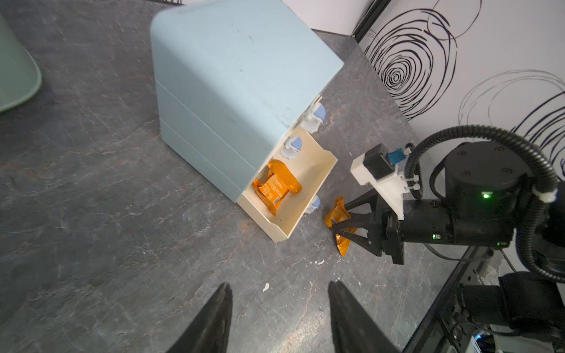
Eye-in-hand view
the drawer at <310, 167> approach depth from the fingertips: 285mm
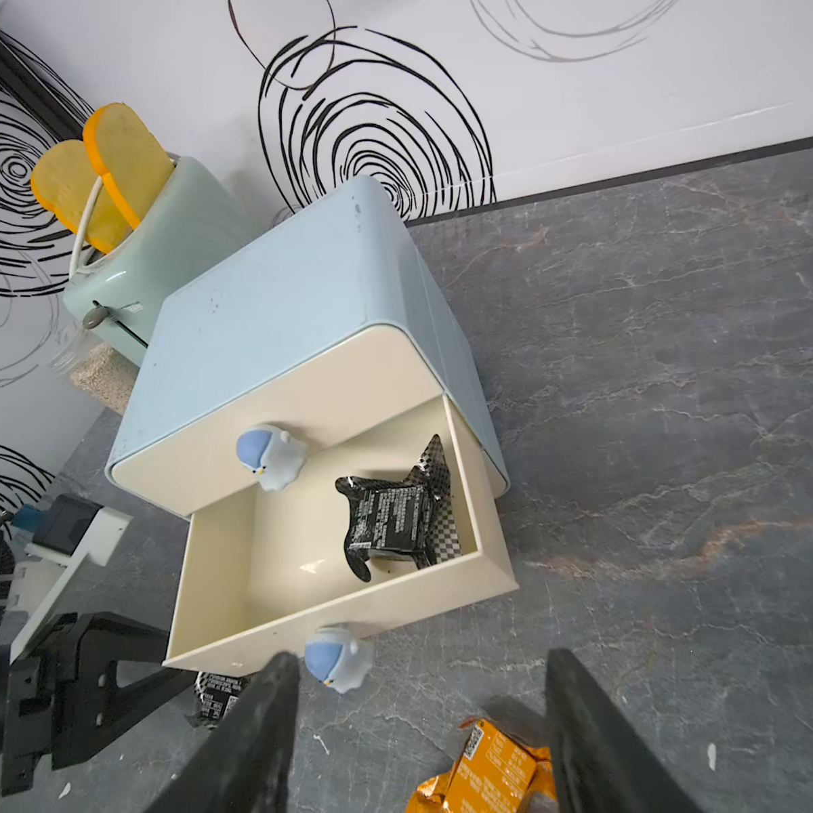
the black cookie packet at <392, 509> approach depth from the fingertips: 131mm
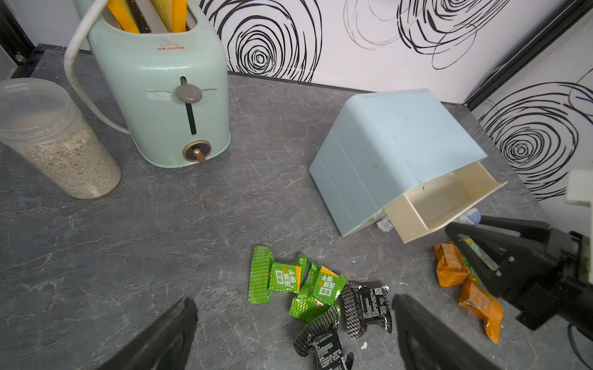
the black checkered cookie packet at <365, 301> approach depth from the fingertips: 131mm
